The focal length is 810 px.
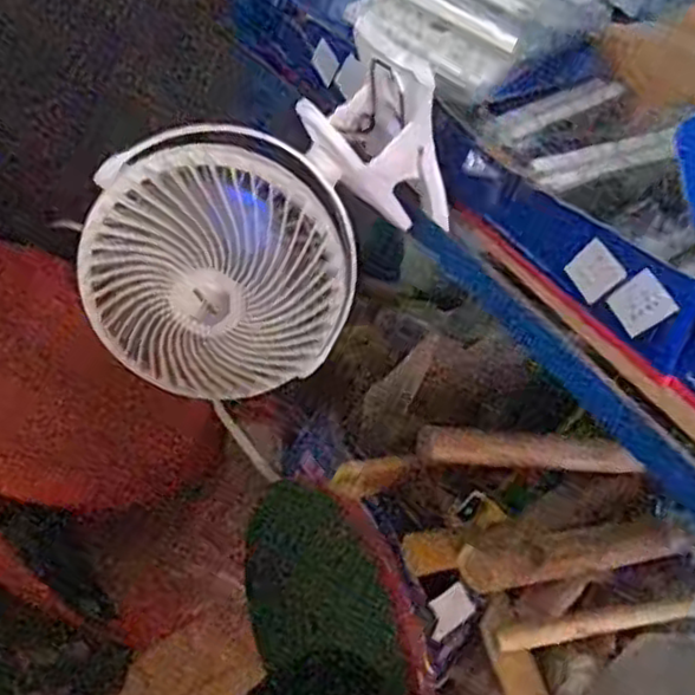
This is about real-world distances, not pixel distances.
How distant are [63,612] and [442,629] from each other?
56.4cm

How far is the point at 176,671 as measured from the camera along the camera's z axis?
1117mm

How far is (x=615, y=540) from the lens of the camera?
86.4 cm

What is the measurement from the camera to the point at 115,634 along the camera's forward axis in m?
1.099

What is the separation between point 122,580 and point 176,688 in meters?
0.169

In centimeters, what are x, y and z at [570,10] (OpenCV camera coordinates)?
(16.0, -24.2, 59.5)

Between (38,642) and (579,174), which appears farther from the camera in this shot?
(38,642)

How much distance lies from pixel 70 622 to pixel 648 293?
0.914 meters

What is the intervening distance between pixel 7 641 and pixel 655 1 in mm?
1014

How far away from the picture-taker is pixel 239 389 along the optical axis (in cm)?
56.6

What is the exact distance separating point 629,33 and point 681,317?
26.5 cm

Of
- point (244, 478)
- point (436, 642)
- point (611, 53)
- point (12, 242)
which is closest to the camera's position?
point (611, 53)

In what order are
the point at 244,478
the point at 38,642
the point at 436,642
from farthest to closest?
the point at 244,478
the point at 38,642
the point at 436,642

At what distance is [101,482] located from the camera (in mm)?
1109

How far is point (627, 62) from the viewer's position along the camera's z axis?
1.990 feet

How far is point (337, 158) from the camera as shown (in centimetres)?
55.3

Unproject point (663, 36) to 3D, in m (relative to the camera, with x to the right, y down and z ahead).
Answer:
(0.233, -0.229, 0.610)

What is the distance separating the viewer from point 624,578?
2.828ft

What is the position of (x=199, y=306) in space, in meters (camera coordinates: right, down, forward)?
(-0.095, -0.025, 0.514)

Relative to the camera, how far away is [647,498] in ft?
2.833

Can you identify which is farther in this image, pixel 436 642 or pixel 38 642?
pixel 38 642

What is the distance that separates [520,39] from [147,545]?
2.823ft

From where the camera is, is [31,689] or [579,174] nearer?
[579,174]
